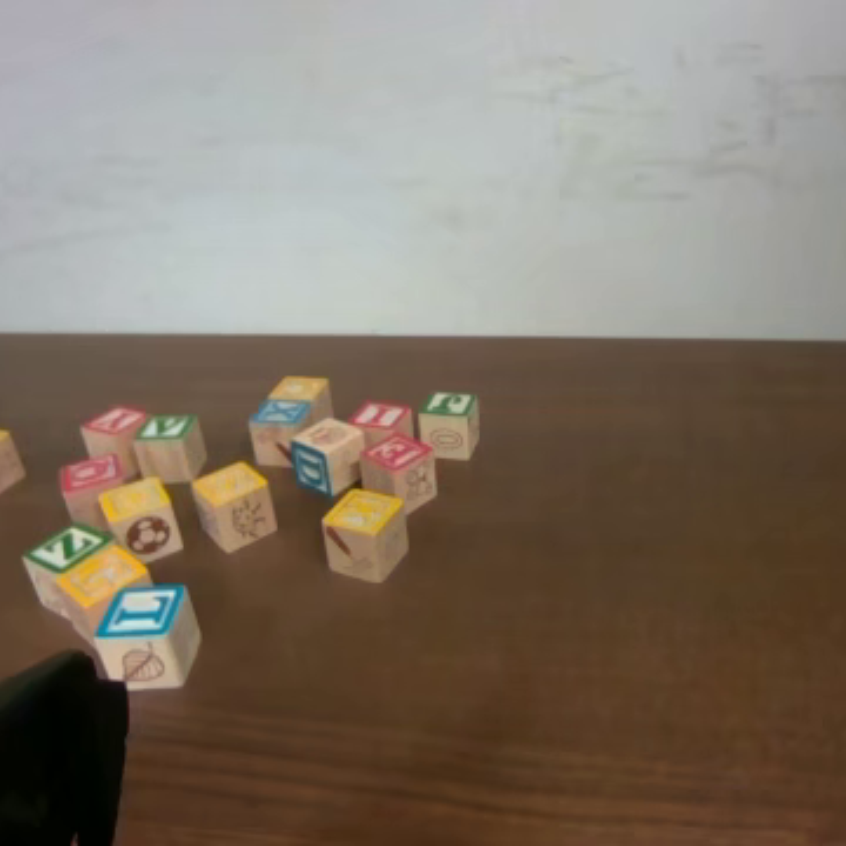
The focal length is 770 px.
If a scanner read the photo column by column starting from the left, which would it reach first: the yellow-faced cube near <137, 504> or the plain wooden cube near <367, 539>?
the yellow-faced cube
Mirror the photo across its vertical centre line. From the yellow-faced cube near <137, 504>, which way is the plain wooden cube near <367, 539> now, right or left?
left
